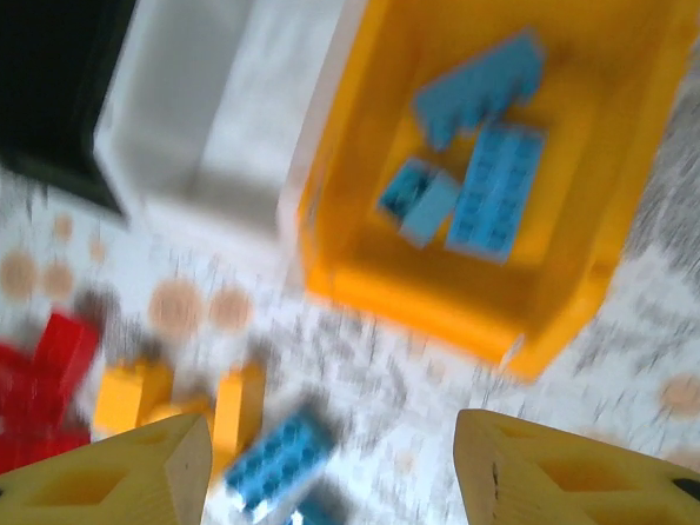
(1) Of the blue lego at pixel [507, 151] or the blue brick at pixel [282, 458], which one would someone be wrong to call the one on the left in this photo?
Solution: The blue lego
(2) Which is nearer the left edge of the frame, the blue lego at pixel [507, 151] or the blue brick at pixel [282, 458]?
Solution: The blue brick
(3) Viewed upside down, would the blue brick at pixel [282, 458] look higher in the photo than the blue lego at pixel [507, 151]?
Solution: Yes
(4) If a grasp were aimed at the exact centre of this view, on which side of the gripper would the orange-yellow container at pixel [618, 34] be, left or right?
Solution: Right
